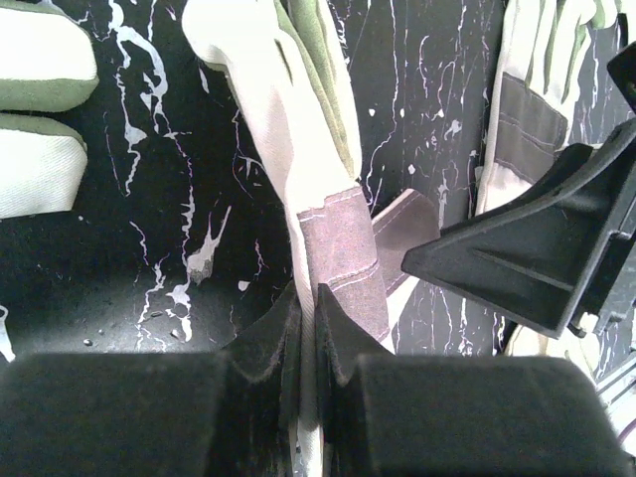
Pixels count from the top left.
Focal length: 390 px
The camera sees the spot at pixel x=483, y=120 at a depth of 0.298m.
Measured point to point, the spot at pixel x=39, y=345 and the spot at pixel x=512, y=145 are 0.331m apart.
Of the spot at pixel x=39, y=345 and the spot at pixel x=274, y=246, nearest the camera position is the spot at pixel x=39, y=345.
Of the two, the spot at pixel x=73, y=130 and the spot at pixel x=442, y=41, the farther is the spot at pixel x=442, y=41.
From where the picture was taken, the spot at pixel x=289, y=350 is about 0.087m away.
